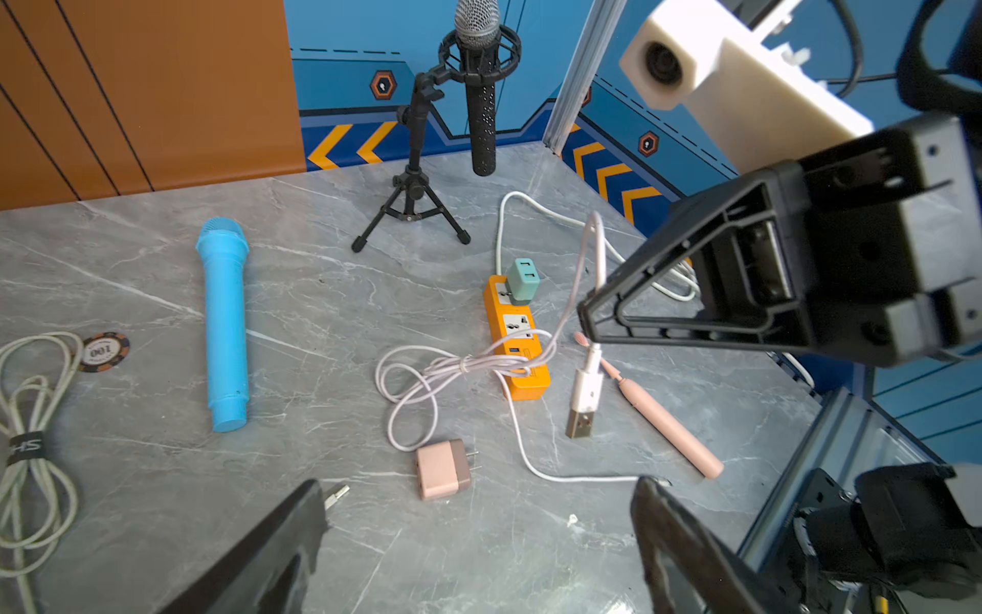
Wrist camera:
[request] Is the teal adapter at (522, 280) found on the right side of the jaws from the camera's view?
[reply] yes
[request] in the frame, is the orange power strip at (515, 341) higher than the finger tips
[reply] Yes.
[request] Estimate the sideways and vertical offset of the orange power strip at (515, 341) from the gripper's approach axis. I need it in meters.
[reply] To center the orange power strip at (515, 341) on the tool axis, the gripper moves 0.042 m right and 0.144 m down.
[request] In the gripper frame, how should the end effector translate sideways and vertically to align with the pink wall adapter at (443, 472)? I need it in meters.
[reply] In the gripper's frame, pointing the fingers straight at the pink wall adapter at (443, 472) calls for a shift of 0.034 m left and 0.187 m down.
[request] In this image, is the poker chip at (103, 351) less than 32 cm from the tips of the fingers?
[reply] no
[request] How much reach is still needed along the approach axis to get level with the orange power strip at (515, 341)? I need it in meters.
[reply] About 0.292 m along the axis.
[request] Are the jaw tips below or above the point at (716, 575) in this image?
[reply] The jaw tips appear above the point at (716, 575) in the image.
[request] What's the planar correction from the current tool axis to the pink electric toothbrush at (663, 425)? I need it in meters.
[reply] It's 0.223 m right and 0.228 m down in the gripper's frame.
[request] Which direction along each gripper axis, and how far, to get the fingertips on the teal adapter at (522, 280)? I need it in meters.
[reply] The fingertips will meet the teal adapter at (522, 280) after a gripper-frame move of 0.052 m right, 0.082 m down and 0.326 m forward.
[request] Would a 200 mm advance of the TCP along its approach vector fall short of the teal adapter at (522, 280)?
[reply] yes
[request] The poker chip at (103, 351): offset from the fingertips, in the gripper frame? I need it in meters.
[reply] The fingertips will meet the poker chip at (103, 351) after a gripper-frame move of 0.355 m left, 0.099 m down and 0.207 m forward.
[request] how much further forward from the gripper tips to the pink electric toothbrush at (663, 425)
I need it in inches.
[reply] 9.7 in forward.
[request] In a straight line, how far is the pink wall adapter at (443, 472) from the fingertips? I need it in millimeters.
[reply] 244 mm away.
